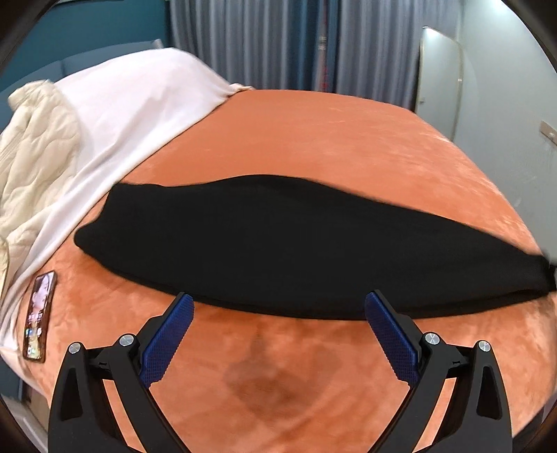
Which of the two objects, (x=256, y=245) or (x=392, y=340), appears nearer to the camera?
(x=392, y=340)

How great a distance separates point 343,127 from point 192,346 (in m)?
0.707

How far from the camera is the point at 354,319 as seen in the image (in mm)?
191

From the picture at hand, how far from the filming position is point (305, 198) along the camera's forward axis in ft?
1.005

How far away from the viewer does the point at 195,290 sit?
210mm

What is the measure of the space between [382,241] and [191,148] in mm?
517

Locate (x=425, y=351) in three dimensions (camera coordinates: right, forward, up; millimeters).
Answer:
(56, 58, -45)

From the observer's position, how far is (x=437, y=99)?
1.378m

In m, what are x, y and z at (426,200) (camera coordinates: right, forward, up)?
(0.283, 0.335, 0.062)

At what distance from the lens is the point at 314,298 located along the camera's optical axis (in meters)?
0.204

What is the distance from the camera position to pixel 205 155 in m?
0.479

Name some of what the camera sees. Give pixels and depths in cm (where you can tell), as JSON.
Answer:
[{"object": "black pants", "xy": [296, 244], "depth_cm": 25.2}, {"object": "orange bedspread", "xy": [348, 146], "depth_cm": 49.8}, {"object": "phone", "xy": [39, 315]}]

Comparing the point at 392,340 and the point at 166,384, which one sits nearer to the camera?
the point at 392,340

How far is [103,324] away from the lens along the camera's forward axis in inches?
6.91

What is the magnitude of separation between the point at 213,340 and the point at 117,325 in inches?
4.84

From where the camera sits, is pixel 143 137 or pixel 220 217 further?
pixel 143 137

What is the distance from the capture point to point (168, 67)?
60.0 centimetres

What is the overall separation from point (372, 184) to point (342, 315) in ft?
0.884
